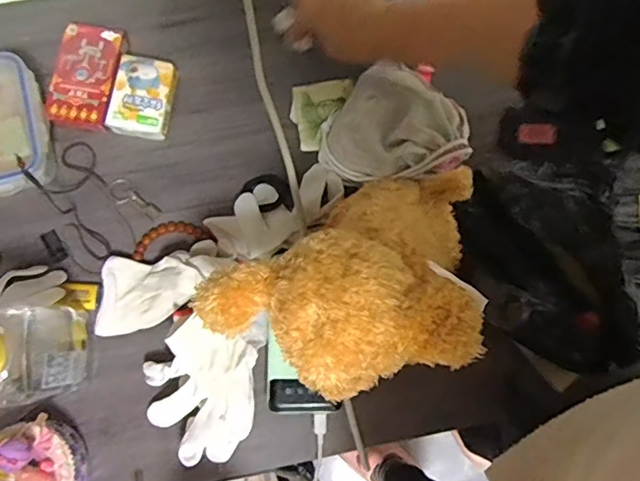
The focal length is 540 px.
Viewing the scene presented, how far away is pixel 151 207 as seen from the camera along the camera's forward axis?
536 mm

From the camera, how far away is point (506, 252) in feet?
1.674

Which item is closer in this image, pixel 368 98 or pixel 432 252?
pixel 432 252

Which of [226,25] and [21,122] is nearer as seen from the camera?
[21,122]

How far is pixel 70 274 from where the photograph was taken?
1.728ft

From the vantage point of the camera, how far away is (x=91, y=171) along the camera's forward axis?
21.56 inches

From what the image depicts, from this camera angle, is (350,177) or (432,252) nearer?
(432,252)

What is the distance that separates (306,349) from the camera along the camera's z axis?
0.335 meters

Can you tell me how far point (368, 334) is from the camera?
0.331 metres

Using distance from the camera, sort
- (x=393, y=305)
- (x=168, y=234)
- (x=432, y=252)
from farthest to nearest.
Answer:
1. (x=168, y=234)
2. (x=432, y=252)
3. (x=393, y=305)

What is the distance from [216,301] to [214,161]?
0.737ft

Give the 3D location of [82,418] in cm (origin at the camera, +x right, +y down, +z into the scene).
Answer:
(-22.1, 16.5, 50.7)

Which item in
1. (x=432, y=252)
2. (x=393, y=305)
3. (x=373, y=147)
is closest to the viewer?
(x=393, y=305)

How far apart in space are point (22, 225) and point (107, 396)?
188mm

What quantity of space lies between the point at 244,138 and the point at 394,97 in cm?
15.6

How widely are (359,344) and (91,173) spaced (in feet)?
1.177

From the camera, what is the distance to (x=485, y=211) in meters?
0.517

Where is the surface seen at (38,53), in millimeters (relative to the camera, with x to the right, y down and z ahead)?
(-295, -196, 570)

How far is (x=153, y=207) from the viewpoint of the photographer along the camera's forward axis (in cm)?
53.7

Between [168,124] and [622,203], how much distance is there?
45.3 centimetres

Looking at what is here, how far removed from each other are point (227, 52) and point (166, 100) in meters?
0.085

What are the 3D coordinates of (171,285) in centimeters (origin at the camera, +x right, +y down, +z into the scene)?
(-13.3, 4.0, 48.5)

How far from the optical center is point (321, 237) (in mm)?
358
